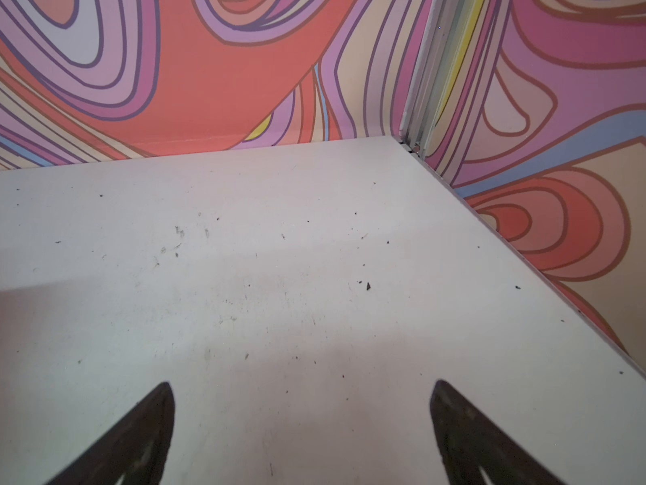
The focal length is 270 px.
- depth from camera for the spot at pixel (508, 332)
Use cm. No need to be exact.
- 21 centimetres.
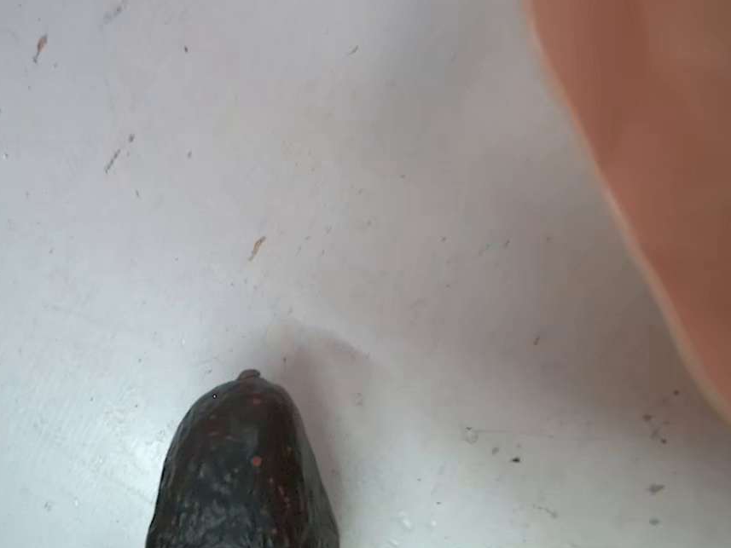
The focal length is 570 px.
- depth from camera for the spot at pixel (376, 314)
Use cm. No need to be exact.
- 20 centimetres.
